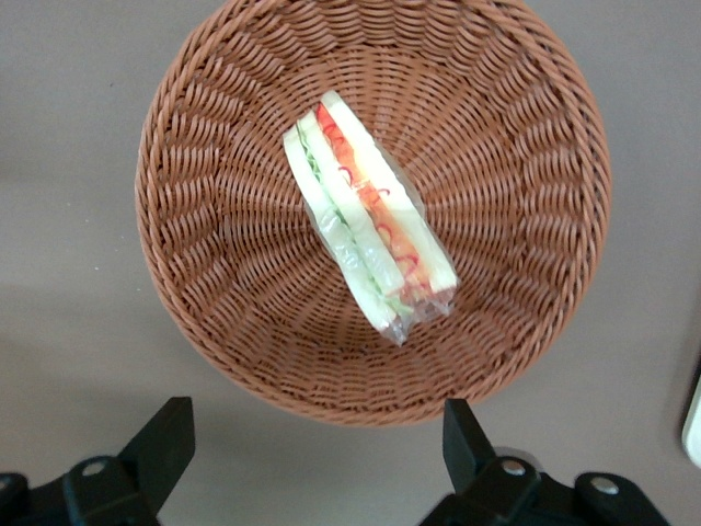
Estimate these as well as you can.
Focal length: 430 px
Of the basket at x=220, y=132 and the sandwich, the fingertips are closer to the sandwich.
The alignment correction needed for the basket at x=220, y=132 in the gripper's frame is 7.7 cm to the left and 12.2 cm up.
